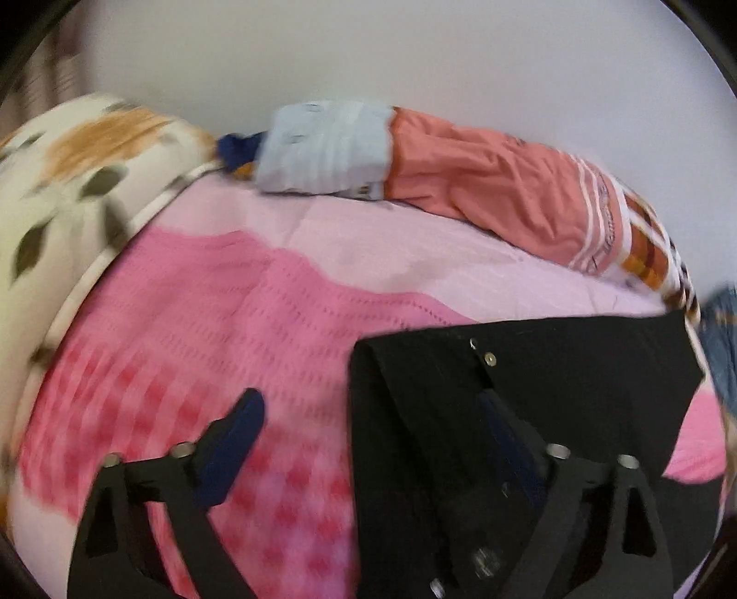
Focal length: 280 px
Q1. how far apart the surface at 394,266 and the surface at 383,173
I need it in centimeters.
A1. My estimate is 10.9 centimeters.

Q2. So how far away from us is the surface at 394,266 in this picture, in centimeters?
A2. I'd estimate 24.8 centimeters.

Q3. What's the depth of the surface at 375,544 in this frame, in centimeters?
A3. The camera is 11.5 centimeters from the surface at 375,544.

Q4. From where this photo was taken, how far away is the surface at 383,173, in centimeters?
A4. 27.5 centimeters or so.

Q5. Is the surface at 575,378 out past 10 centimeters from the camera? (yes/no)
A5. Yes.

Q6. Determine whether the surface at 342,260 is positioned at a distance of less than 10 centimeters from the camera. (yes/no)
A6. No.

